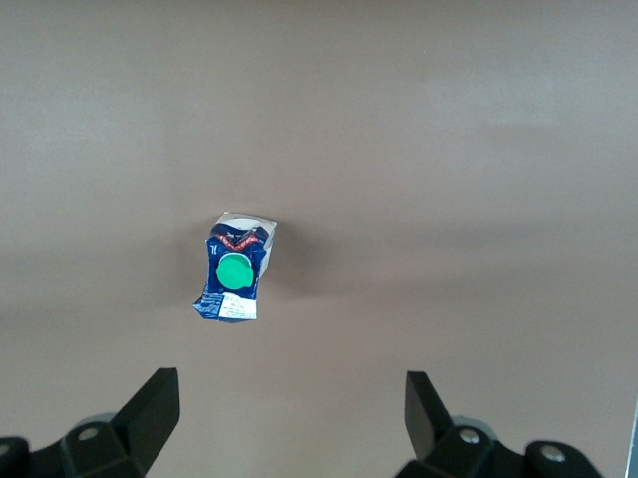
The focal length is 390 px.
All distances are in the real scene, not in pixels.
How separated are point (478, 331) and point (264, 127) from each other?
0.451m

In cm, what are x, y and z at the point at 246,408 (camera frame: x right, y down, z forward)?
(-11.8, 26.6, 60.7)

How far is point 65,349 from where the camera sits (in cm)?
56.1

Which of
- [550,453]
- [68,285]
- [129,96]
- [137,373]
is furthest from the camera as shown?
[137,373]

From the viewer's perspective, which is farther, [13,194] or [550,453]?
[13,194]

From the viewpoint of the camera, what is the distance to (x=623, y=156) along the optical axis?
22.48 inches

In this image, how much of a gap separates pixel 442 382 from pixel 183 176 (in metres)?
0.510

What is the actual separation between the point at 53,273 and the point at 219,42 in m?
0.392

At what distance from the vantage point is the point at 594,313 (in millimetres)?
623

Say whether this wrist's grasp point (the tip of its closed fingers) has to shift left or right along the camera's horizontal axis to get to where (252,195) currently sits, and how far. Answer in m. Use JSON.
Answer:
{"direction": "left", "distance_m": 0.085}

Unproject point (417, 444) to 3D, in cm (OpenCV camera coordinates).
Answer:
(3.2, 6.9, 13.0)

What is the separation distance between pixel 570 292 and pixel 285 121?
0.517 metres

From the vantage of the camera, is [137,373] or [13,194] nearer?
[13,194]

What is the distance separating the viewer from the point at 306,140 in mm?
529

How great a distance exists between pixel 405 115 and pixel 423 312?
29.5 cm

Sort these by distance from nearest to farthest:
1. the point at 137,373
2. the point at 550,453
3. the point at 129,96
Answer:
the point at 550,453, the point at 129,96, the point at 137,373

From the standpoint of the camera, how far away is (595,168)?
57.2 centimetres

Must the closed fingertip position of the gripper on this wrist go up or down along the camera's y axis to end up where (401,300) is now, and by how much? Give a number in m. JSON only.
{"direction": "down", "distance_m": 0.032}

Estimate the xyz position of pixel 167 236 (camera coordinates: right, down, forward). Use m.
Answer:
(-0.216, -0.006, 0.540)

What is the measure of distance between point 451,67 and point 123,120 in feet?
1.464

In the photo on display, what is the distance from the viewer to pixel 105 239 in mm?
534

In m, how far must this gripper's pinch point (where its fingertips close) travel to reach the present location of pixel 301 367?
0.458

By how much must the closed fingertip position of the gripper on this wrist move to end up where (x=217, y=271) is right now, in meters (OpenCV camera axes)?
(-0.088, -0.030, 0.203)

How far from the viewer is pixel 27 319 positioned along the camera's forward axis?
54.8 cm

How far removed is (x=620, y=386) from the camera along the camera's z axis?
2.157 feet

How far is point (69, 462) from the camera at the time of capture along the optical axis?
97mm

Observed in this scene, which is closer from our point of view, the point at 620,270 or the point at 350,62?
the point at 350,62
